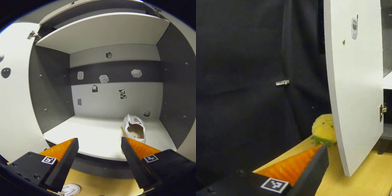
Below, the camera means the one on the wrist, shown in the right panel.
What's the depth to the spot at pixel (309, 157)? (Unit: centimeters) approx. 14.3 centimeters
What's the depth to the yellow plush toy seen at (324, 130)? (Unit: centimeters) approx. 70.1 centimeters
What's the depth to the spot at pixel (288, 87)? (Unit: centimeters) approx. 116.5 centimeters
